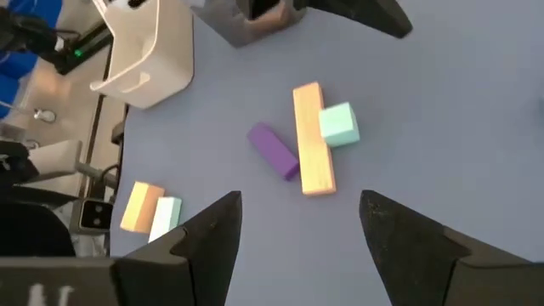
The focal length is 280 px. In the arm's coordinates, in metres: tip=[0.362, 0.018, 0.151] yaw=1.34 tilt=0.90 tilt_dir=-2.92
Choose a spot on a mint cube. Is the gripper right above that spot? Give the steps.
Mint cube: pixel (339, 125)
Where the gripper would land: (373, 241)
Offset right in the image: about -0.010 m
Offset up in the image: about 0.097 m
Image right, in the arm's axes = (cos(yaw), sin(yaw)) = (cos(1.34), sin(1.34)) = (0.229, 0.973)
Image up, in the arm's axes = (-sin(yaw), cos(yaw)) = (-0.973, 0.229)
Move = offset right * image right + offset up * image up = -0.010 * (0.229, 0.973) + 0.097 * (-0.973, 0.229) = (-0.097, 0.012) m
Target = tip + move = (0.362, 0.018) + (-0.097, 0.012) = (0.265, 0.030) m
Distance to move = sqrt((-0.097)^2 + 0.012^2) = 0.098 m
Lined up (within 0.02 m)? 0.098 >= 0.02, so no
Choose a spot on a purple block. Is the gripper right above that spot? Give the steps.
Purple block: pixel (274, 152)
Where the gripper would land: (373, 241)
Offset right in the image: about -0.085 m
Offset up in the image: about 0.093 m
Image right, in the arm's axes = (cos(yaw), sin(yaw)) = (cos(1.34), sin(1.34)) = (0.229, 0.973)
Image up, in the arm's axes = (-sin(yaw), cos(yaw)) = (-0.973, 0.229)
Move = offset right * image right + offset up * image up = -0.085 * (0.229, 0.973) + 0.093 * (-0.973, 0.229) = (-0.110, -0.061) m
Target = tip + move = (0.362, 0.018) + (-0.110, -0.061) = (0.252, -0.043) m
Distance to move = sqrt((-0.110)^2 + (-0.061)^2) = 0.126 m
Lined up (within 0.02 m)? 0.126 >= 0.02, so no
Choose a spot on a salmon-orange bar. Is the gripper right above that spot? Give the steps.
Salmon-orange bar: pixel (313, 139)
Where the gripper would land: (373, 241)
Offset right in the image: about -0.039 m
Offset up in the image: about 0.097 m
Image right, in the arm's axes = (cos(yaw), sin(yaw)) = (cos(1.34), sin(1.34)) = (0.229, 0.973)
Image up, in the arm's axes = (-sin(yaw), cos(yaw)) = (-0.973, 0.229)
Move = offset right * image right + offset up * image up = -0.039 * (0.229, 0.973) + 0.097 * (-0.973, 0.229) = (-0.103, -0.016) m
Target = tip + move = (0.362, 0.018) + (-0.103, -0.016) = (0.259, 0.002) m
Distance to move = sqrt((-0.103)^2 + (-0.016)^2) = 0.104 m
Lined up (within 0.02 m)? 0.104 >= 0.02, so no
